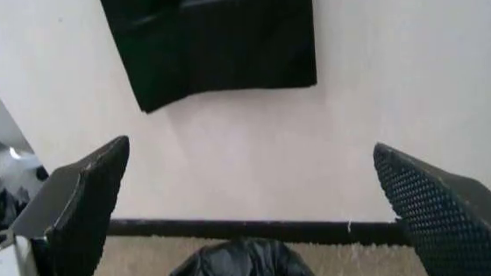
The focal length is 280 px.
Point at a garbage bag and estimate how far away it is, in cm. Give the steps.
Pixel: (207, 8)
Edges: (108, 21), (310, 5)
Span in the image = √((310 − 108)² + (21 − 5)²) = 203 px
Physical span ≈ 30.2 cm
Depth = focal length × physical span / span in the image = 280 × 30.2 / 203 = 41.7 cm
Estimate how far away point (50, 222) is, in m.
0.075
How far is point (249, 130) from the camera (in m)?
0.564
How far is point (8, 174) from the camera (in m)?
1.256
